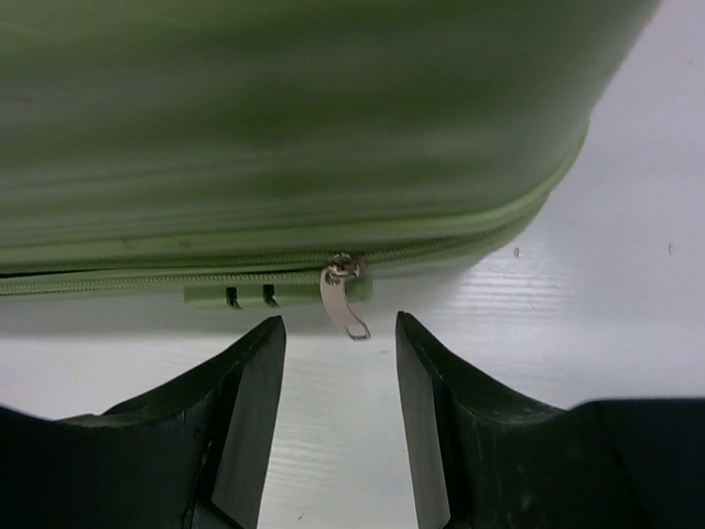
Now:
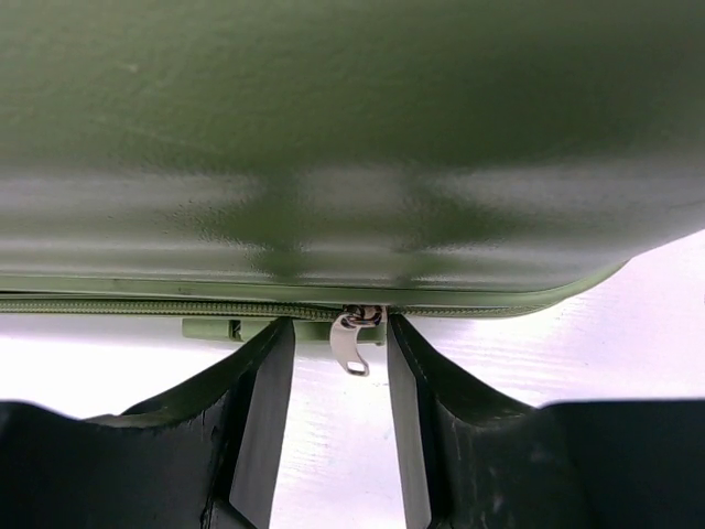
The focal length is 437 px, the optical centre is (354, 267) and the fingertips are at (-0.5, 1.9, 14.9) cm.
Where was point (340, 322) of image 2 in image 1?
[325, 278]
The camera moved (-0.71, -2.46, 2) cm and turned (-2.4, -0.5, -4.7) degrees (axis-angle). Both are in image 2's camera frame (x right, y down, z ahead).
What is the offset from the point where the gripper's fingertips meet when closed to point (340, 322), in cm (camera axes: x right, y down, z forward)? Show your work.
Same point in image 1: (325, 278)
Lens distortion: small
With the camera's turn undone = (325, 278) rotated by (2.4, 0.5, 4.7) degrees = (329, 257)
Parallax in y = 257 - 322 = -65 px
Pixels from centre = 257 - 267 = -10 px
Depth = (focal length · move down - pixels from centre · move ahead) / parallax = (437 · (-2.46) - (-10) · 2) / (-65) = (-1075.02 - (-20)) / (-65) = -1055.02 / (-65) = 16.2 cm
Right of the camera = (x - centre x) · depth / focal length = (340 - 354) · 16.2 / 437 = -0.5 cm
Down from the camera = (y - centre y) · depth / focal length = (322 - 267) · 16.2 / 437 = 2.0 cm
From the fingertips = (right, down, depth) - fingertips = (-0.5, 2.0, 16.2) - (-0.5, 1.9, 14.9) = (0.0, 0.1, 1.3) cm
Between the fingers? maybe
